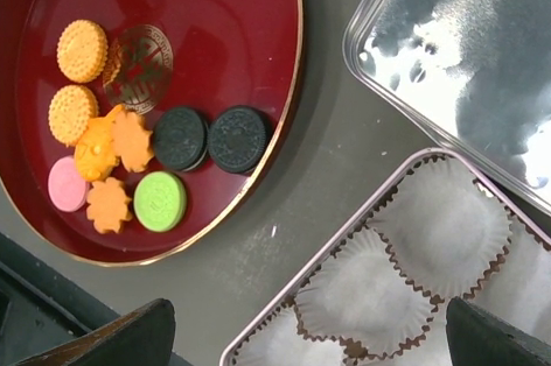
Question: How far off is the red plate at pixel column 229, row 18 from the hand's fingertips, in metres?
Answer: I'd put it at 0.254 metres.

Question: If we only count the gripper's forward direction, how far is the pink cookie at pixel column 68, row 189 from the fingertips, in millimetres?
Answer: Approximately 194 millimetres.

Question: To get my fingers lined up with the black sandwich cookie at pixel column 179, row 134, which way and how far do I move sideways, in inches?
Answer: For the black sandwich cookie at pixel column 179, row 134: 3.7 inches left.

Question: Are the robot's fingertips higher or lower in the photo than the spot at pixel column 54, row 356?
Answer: The robot's fingertips are higher in the photo.

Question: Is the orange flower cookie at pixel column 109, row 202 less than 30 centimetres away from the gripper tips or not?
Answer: Yes.

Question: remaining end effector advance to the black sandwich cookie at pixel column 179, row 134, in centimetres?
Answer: 18.5 centimetres from the fingertips.

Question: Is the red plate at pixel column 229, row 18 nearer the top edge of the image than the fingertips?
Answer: Yes.

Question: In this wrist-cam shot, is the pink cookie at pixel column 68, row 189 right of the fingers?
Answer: No.

